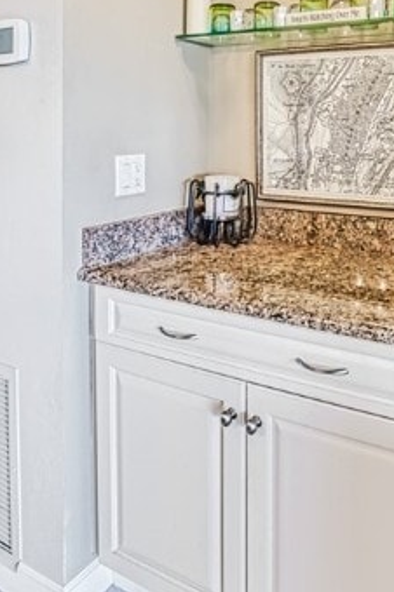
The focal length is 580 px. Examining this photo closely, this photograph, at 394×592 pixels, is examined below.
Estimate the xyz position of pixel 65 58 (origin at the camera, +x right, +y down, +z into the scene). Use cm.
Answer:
(-34, -62, 150)

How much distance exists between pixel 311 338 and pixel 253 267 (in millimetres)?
405

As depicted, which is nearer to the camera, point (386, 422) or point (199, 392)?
point (386, 422)

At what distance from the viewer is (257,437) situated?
4.70ft

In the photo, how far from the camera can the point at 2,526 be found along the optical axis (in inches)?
79.2

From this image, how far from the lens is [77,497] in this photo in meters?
1.84

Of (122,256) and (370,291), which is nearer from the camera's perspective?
(370,291)

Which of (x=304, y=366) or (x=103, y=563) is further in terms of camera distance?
(x=103, y=563)

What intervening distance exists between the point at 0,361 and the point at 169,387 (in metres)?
0.58

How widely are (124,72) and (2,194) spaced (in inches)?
19.3

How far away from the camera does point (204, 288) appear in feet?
4.79

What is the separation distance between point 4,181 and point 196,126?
65cm

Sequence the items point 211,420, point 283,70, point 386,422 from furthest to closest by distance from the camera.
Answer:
point 283,70, point 211,420, point 386,422

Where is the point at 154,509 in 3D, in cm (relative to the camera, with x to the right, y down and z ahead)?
(-9, 54, 172)

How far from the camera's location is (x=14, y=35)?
1550 millimetres

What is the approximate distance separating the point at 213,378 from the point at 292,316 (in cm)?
30

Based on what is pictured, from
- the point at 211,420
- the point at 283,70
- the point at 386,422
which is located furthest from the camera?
the point at 283,70

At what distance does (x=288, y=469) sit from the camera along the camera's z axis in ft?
4.59

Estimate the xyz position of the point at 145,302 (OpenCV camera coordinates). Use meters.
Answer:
(-0.12, 0.00, 1.58)

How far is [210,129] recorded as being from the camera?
2045 millimetres

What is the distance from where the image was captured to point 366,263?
1.66 meters

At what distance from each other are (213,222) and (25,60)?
0.74m

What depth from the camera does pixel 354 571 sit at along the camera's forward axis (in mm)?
1356
